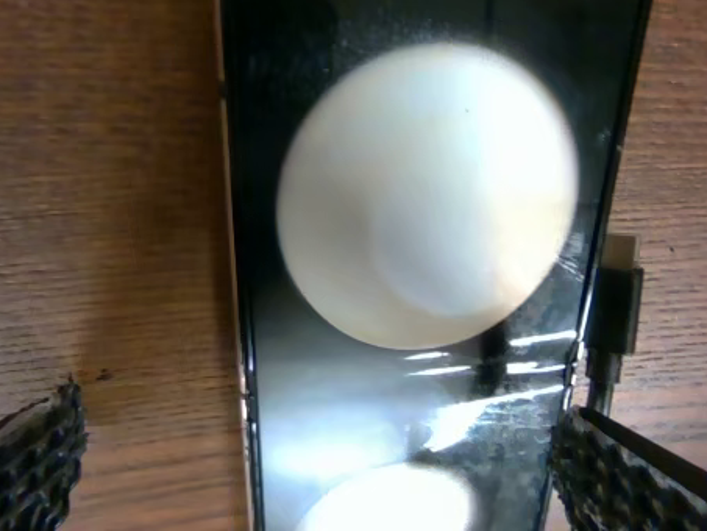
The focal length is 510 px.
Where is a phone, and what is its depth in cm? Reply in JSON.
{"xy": [364, 413], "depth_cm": 10.5}
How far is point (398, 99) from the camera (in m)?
0.08
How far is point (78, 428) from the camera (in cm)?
9.5
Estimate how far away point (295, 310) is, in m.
0.10
